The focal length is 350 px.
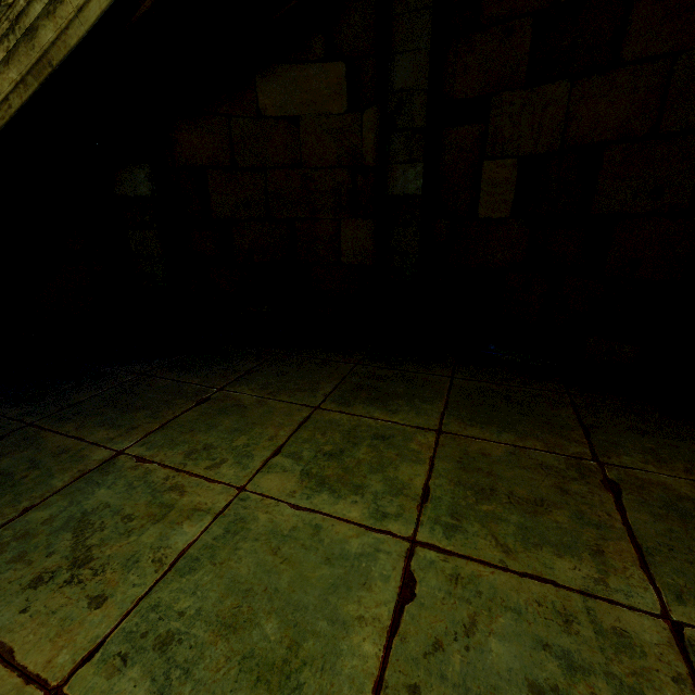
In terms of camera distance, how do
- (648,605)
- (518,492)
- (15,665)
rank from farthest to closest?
(518,492) → (648,605) → (15,665)

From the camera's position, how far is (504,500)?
2168mm

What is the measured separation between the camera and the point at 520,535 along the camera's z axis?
1.92 metres

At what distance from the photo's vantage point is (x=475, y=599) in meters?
1.60

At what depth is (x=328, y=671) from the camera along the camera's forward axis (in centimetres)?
135

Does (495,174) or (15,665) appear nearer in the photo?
(15,665)

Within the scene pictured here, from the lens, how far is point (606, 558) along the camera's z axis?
179 centimetres

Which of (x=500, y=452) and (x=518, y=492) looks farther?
(x=500, y=452)

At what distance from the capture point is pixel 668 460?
250 cm

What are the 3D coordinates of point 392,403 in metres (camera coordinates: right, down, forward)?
(0.43, 0.53, 3.32)

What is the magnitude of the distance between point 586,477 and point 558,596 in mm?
1018

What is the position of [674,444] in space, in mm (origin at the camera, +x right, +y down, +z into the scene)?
(2525, 749, 2680)

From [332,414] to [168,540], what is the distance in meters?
1.57

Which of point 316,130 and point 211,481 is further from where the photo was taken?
point 316,130

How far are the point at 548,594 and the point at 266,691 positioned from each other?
129 cm

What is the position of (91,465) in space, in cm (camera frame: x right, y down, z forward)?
(-185, 85, 252)

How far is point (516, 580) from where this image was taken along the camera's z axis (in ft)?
5.53

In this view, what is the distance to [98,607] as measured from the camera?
159 centimetres

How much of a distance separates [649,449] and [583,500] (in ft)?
3.16

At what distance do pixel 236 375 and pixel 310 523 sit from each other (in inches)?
91.8

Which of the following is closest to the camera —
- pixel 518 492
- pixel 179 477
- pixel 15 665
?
pixel 15 665

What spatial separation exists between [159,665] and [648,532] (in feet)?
8.20

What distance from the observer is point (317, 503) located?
216 centimetres
